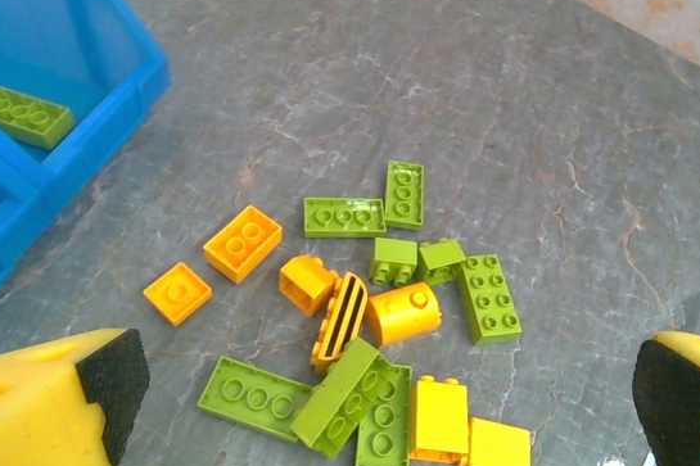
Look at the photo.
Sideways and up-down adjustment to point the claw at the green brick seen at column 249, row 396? 3.4 inches to the left / 7.5 inches down.
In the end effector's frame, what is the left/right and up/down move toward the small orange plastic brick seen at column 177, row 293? 5.7 inches to the left / 6.1 inches down.
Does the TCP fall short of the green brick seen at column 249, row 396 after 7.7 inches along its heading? No.
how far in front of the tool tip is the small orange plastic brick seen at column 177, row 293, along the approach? 7.9 inches.
